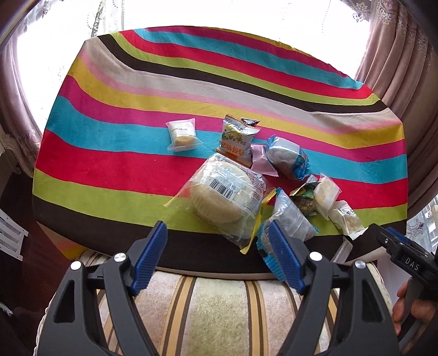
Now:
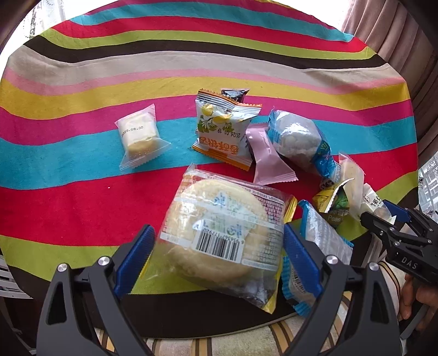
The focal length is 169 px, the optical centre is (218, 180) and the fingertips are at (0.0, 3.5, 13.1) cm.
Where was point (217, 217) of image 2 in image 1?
[224, 176]
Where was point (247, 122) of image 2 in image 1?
[251, 136]
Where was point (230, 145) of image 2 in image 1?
[239, 149]
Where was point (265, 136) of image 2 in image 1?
[262, 148]
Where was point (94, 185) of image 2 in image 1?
[143, 157]
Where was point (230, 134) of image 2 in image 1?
[240, 142]
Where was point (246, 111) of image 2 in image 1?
[251, 130]
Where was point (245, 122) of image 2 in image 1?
[249, 136]
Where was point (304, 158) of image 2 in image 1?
[286, 165]
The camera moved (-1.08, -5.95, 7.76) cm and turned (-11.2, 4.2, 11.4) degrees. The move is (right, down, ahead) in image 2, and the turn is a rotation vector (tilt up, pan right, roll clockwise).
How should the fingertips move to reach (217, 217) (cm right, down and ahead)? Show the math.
Same point in image 1: (224, 176)
Lens distortion: small
Without the rotation = (224, 176) rotated by (11.2, -4.2, -11.4) degrees = (207, 143)
Disparity in y = 143 - 217 = -74 px
Pixels from centre = 143 - 180 = -37 px
Depth = (focal length * move down - pixels from centre * move ahead) / disparity = (169 * (-5.95) - (-37) * 7.76) / (-74) = (-1005.55 - (-287.12)) / (-74) = -718.43 / (-74) = 9.7 cm
Right of the camera = (x - centre x) * depth / focal length = (217 - 218) * 9.7 / 169 = -0.1 cm
Down from the camera = (y - centre y) * depth / focal length = (217 - 180) * 9.7 / 169 = 2.1 cm
Offset = (right, down, depth) - fingertips = (-0.1, 2.1, 9.7) - (0.0, 3.5, 13.1) = (-0.1, -1.4, -3.4) cm
Is that point where the fingertips would close? no
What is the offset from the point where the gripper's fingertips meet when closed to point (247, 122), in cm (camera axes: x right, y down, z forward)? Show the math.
Same point in image 1: (251, 136)
Lens distortion: small
Without the rotation = (251, 136) rotated by (11.2, -4.2, -11.4) degrees = (227, 94)
Disparity in y = 94 - 122 = -28 px
Pixels from centre = 94 - 180 = -86 px
Depth = (focal length * move down - pixels from centre * move ahead) / disparity = (169 * (-5.95) - (-86) * 7.76) / (-28) = (-1005.55 - (-667.36)) / (-28) = -338.19 / (-28) = 12.1 cm
Right of the camera: about 2.2 cm
Down from the camera: about -4.4 cm
Offset = (right, down, depth) - fingertips = (2.2, -4.4, 12.1) - (0.0, 3.5, 13.1) = (2.2, -7.9, -1.0) cm
Is that point where the fingertips would close? no
